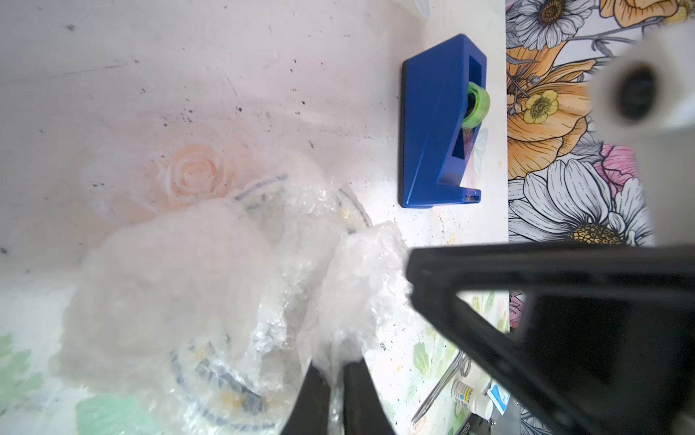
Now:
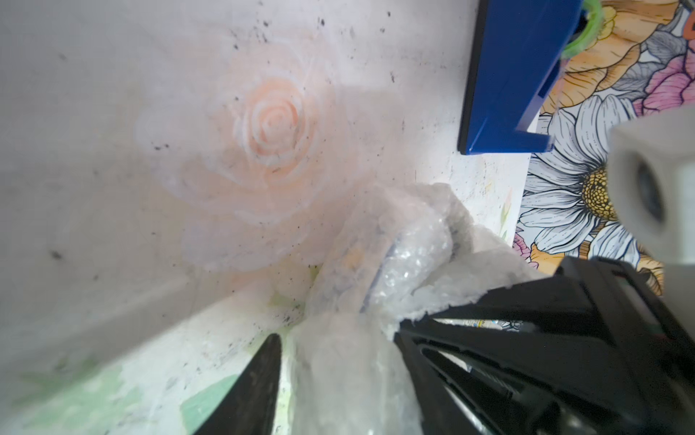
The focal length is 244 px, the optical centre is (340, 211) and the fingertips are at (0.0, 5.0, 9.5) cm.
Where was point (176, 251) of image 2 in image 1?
[97, 259]
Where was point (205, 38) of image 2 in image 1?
[141, 120]
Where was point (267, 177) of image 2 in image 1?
[185, 210]
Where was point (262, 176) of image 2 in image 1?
[180, 210]
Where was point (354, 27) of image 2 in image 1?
[270, 111]
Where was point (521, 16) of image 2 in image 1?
[429, 100]
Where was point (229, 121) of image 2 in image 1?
[155, 170]
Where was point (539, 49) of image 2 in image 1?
[443, 121]
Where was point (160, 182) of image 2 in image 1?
[93, 208]
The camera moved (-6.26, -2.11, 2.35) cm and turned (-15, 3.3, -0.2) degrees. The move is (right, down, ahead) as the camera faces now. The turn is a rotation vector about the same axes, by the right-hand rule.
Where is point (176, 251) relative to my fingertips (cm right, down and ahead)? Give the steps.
In image 1: (97, 259)
Lens distortion: small
Corrected for the turn = (97, 259) rotated by (15, -3.3, 0.2) degrees = (72, 195)
Parallax in x = 72 − 176 = -104 px
Pixels from centre = 72 − 340 = -268 px
Depth = (focal length × move right − pixels from centre × move ahead) ÷ parallax = (244 × (-6.26) − (-268) × 2.35) ÷ (-104) = (-1527.44 − (-629.8)) ÷ (-104) = -897.64 ÷ (-104) = 8.6 cm
Right of the camera = (x − centre x) × depth ÷ focal length = (176 − 340) × 8.6 ÷ 244 = -5.8 cm
Down from the camera = (y − centre y) × depth ÷ focal length = (251 − 211) × 8.6 ÷ 244 = 1.4 cm
Offset = (right, down, depth) − fingertips = (-5.8, 1.4, 8.6) − (0.0, 5.0, 9.5) = (-5.8, -3.6, -0.9) cm
Would closing now pinch that exact spot? no
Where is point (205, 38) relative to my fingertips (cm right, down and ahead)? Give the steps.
In image 1: (141, 120)
Lens distortion: small
Corrected for the turn = (141, 120) rotated by (15, -3.3, 0.2) degrees = (82, 28)
Parallax in x = 82 − 205 = -123 px
Pixels from centre = 82 − 340 = -258 px
Depth = (focal length × move right − pixels from centre × move ahead) ÷ parallax = (244 × (-6.26) − (-258) × 2.35) ÷ (-123) = (-1527.44 − (-606.3)) ÷ (-123) = -921.14 ÷ (-123) = 7.5 cm
Right of the camera ≈ -4.2 cm
Down from the camera ≈ -5.0 cm
Offset = (right, down, depth) − fingertips = (-4.2, -5.0, 7.5) − (0.0, 5.0, 9.5) = (-4.2, -10.0, -2.0) cm
Would closing now pinch that exact spot? no
